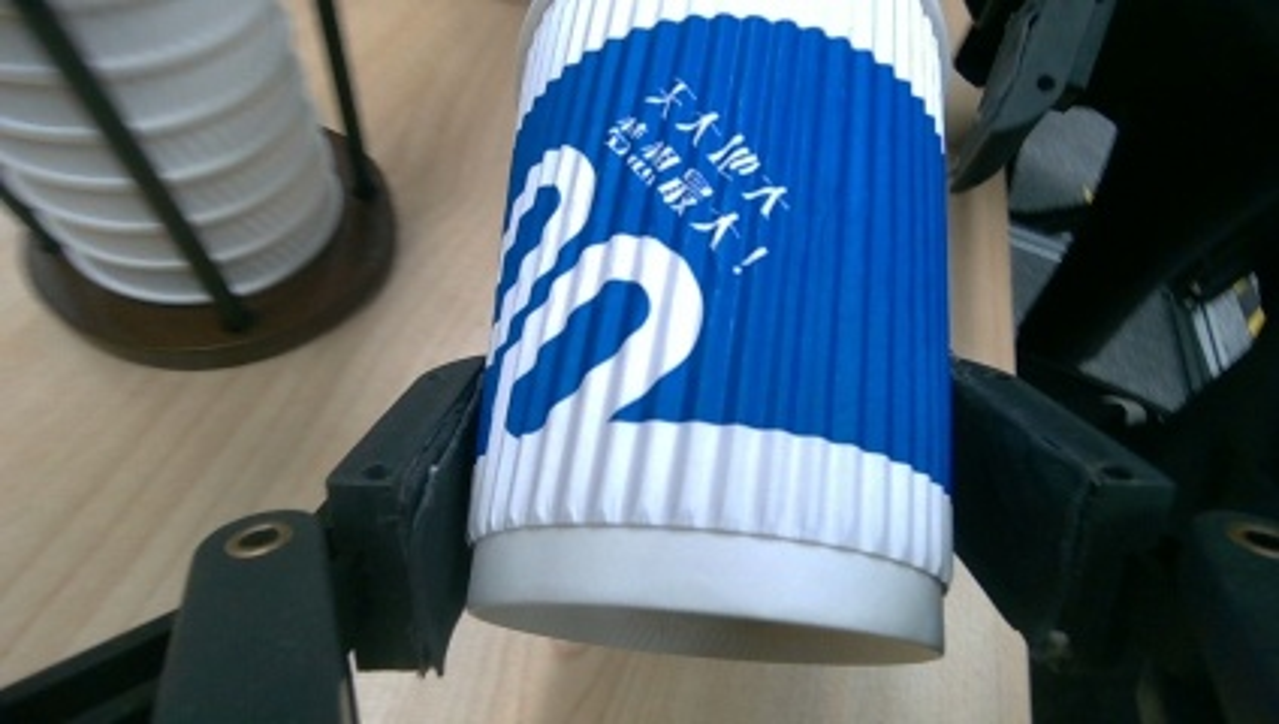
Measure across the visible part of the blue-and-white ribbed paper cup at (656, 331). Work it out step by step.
True span ≈ 5.2 cm
Edge pixels: (493, 331), (945, 331)
Span in pixels = 945 - 493 = 452 px
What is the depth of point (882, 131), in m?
0.075
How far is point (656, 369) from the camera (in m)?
0.065
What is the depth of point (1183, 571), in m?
0.062
